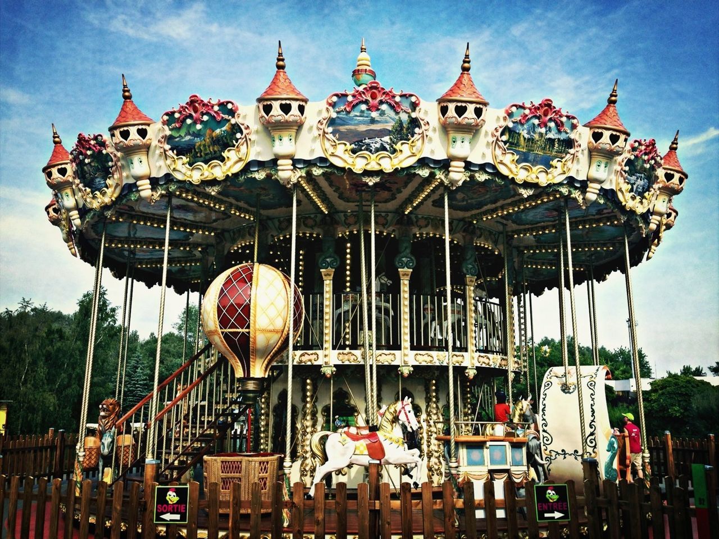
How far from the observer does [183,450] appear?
13188 millimetres

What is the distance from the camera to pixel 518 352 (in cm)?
1845

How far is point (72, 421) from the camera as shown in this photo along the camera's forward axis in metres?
37.0

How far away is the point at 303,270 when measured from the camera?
50.2ft

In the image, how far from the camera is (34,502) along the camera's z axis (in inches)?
547

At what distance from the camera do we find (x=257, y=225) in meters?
13.3

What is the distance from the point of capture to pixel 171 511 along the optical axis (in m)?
7.96

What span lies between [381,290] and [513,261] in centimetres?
377

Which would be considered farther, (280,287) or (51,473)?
(51,473)

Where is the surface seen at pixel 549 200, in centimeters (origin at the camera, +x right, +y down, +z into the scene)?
(344, -125, 1291)

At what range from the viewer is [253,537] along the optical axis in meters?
7.70

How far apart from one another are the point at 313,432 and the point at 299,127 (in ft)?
20.0

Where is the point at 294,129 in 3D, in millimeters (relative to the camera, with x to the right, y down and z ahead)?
(-1012, -2187, 11148)

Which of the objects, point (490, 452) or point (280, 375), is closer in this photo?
point (490, 452)

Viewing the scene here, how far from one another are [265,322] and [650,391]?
84.1 ft

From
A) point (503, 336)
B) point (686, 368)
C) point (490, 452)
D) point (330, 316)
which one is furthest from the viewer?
point (686, 368)

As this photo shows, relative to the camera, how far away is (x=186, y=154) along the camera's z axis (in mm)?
11719

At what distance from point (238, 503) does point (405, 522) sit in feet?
6.13

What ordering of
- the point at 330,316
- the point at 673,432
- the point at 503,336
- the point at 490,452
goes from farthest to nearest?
the point at 673,432 > the point at 503,336 > the point at 330,316 > the point at 490,452

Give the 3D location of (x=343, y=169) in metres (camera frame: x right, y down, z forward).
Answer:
(-0.26, -1.59, 11.40)

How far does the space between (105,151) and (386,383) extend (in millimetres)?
6847

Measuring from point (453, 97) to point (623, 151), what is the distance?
325cm
